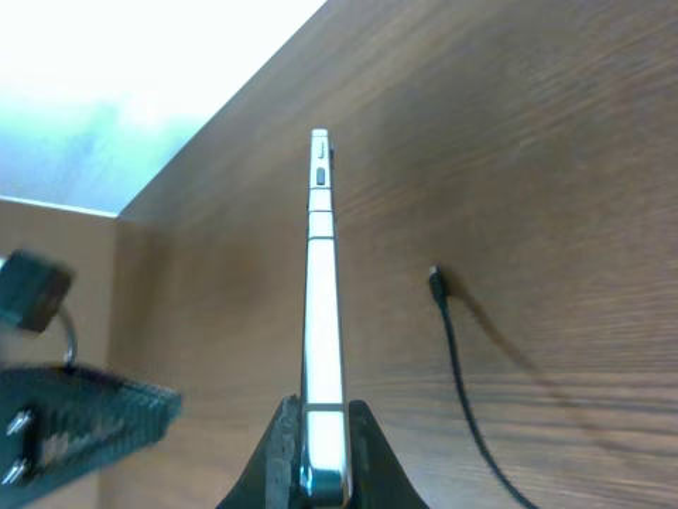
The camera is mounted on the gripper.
(1) nearer the camera? the surface at (x=325, y=96) or the surface at (x=263, y=129)
Answer in a sentence.
Solution: Of the surface at (x=263, y=129) and the surface at (x=325, y=96), the one nearer the lens is the surface at (x=325, y=96).
(2) From the surface at (x=667, y=314), how far is the surface at (x=497, y=296) (inches)? Answer in a sentence.
Solution: A straight line from the surface at (x=667, y=314) to the surface at (x=497, y=296) would be 3.5 inches long.
(3) The surface at (x=667, y=314) vs the surface at (x=497, y=296), which is nearer the lens? Answer in a sentence.
Solution: Weighing the surface at (x=667, y=314) against the surface at (x=497, y=296) for camera distance, the nearer is the surface at (x=667, y=314).
